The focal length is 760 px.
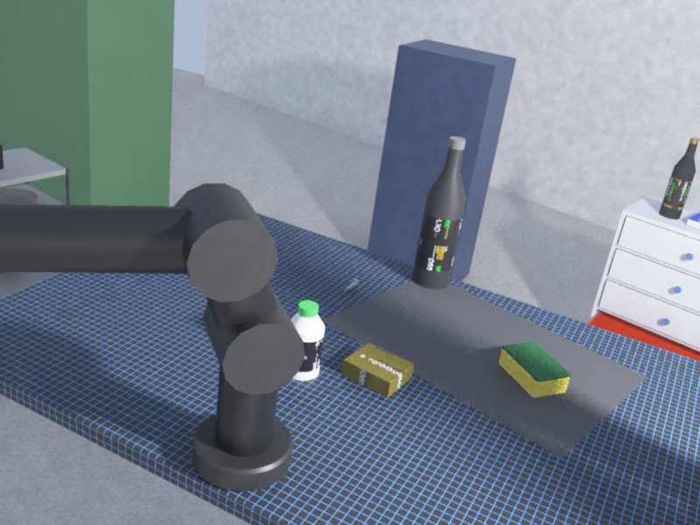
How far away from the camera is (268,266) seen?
2.677 ft

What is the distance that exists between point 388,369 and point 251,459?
308 mm

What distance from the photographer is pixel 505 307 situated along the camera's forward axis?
1.483 m

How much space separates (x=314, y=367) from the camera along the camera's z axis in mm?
1171

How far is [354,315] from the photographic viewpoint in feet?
4.515

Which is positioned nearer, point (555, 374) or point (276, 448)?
point (276, 448)

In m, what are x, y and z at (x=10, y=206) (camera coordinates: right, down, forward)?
(-0.367, -0.060, 0.814)

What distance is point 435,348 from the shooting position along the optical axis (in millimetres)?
1308

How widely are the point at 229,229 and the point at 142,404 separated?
1.345 ft

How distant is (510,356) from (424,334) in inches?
6.43

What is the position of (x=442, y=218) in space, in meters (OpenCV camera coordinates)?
(0.177, -0.085, 1.447)

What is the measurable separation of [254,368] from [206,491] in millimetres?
196

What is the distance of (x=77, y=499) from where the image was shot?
6.934 feet

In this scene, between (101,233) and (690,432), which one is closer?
(101,233)

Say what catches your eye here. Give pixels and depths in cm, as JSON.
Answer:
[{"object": "box", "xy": [377, 369], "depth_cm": 117.5}, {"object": "sponge", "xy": [534, 369], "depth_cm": 121.7}, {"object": "bottle", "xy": [311, 339], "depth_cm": 114.1}]

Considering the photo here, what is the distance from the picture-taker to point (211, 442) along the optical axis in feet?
3.161

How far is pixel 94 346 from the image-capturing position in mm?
1184

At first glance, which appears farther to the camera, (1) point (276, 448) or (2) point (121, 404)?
(2) point (121, 404)
